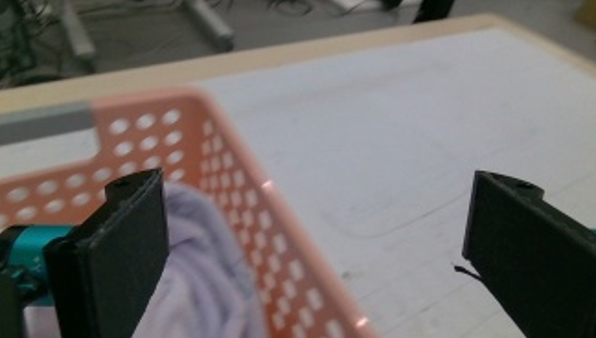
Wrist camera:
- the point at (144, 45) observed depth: 168.9cm.
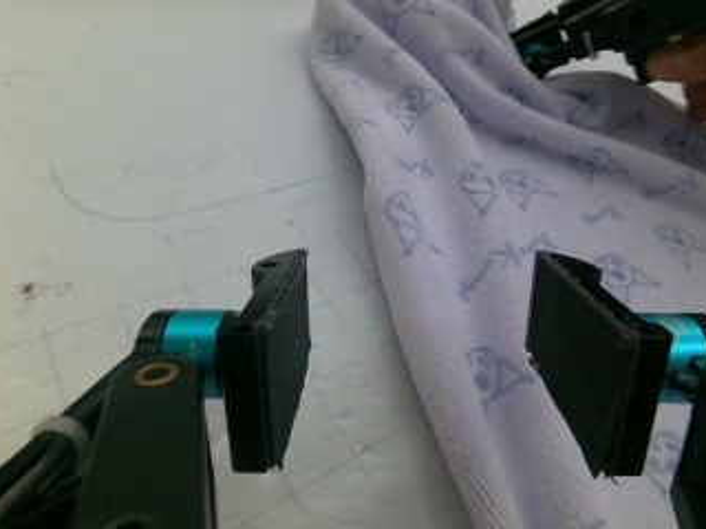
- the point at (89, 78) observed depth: 21.7cm.
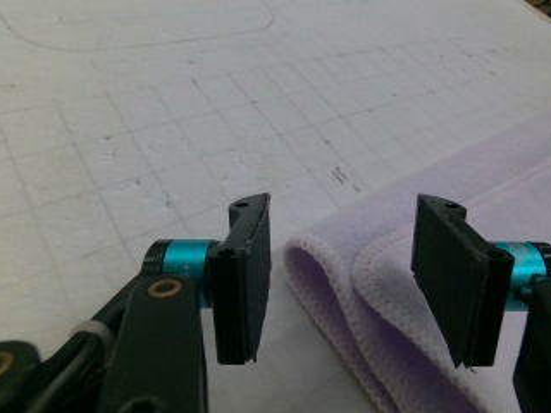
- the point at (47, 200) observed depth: 13.0cm.
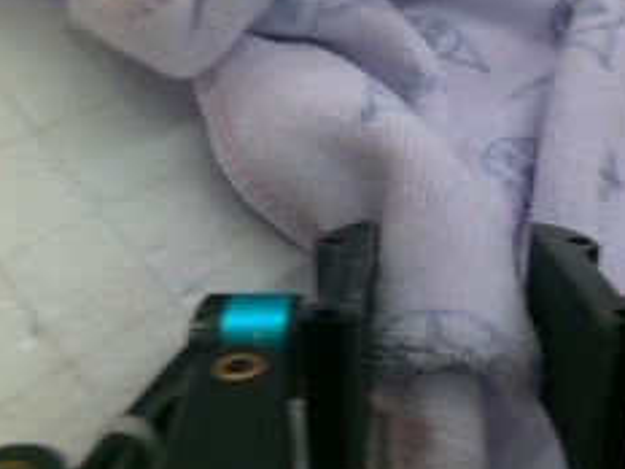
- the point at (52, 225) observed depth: 11.6cm.
